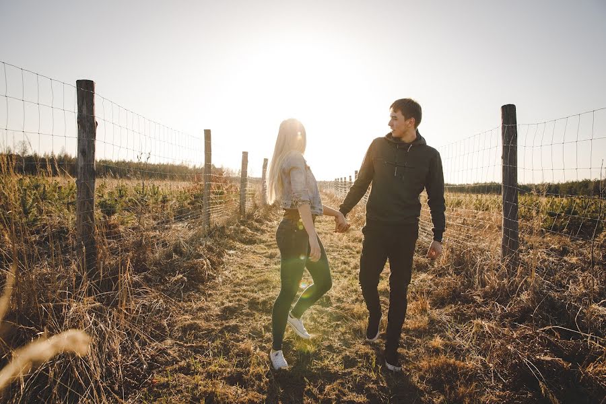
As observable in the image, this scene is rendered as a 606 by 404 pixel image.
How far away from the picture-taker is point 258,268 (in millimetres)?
4973

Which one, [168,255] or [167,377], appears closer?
[167,377]

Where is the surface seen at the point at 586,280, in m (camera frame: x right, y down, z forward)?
(2.60, 0.72, 2.73)

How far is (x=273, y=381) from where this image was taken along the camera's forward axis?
7.41 feet

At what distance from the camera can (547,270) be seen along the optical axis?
10.1ft

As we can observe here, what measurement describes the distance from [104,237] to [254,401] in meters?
2.27

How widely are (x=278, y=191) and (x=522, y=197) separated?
10.8 meters

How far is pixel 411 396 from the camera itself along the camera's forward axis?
2.13 m

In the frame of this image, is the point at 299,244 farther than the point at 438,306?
No

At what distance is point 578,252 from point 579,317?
112 inches

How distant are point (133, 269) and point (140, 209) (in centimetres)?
88

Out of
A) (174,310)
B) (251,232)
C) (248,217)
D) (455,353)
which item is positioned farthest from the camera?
(248,217)

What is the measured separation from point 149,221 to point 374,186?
3343mm

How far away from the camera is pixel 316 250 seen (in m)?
2.17

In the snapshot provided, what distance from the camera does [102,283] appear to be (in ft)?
9.49

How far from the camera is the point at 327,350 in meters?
2.70

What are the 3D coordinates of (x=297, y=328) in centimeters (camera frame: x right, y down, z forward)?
(-5, 114, 268)

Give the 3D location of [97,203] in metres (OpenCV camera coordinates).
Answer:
(-3.96, 0.02, 5.72)

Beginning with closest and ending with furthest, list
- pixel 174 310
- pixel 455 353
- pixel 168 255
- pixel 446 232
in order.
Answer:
pixel 455 353
pixel 174 310
pixel 168 255
pixel 446 232

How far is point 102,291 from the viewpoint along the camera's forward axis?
2.82 meters

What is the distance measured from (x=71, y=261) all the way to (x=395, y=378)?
9.87ft

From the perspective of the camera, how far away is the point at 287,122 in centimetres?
228

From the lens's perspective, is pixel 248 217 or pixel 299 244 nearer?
pixel 299 244
